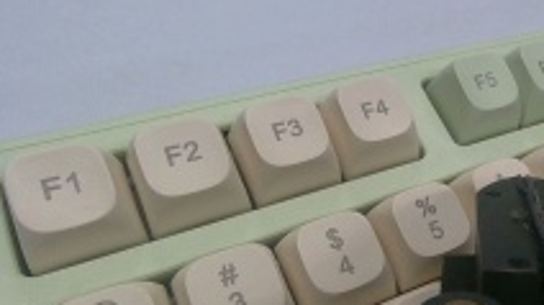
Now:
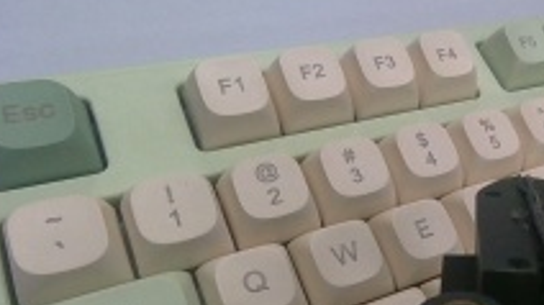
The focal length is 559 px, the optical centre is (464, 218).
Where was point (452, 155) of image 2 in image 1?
[378, 256]
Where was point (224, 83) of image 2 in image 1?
[50, 184]
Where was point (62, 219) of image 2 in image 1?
out of view
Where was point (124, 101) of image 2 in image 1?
out of view
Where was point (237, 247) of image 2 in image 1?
out of view
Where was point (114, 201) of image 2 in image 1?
out of view
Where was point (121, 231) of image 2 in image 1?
out of view
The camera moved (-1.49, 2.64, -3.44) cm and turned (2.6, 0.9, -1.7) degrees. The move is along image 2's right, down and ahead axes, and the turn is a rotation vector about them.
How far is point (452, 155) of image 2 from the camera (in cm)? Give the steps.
Same point in image 1: (378, 256)
Lens distortion: small
Without the rotation = (378, 256) rotated by (-2.6, -0.9, 1.7) degrees = (367, 279)
Shift in y = 279 - 155 = 124 px
Pixels from centre = 279 - 218 = 61 px
Depth = (focal length * move down - pixels from centre * move ahead) / shift = (559 * 2.64 - 61 * (-3.44)) / 124 = (1475.76 - (-209.84)) / 124 = 1685.6 / 124 = 13.6 cm
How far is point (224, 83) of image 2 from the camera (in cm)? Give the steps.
Same point in image 1: (50, 184)
Lens distortion: too large to triangulate
Depth by eye ~ 12.3 cm
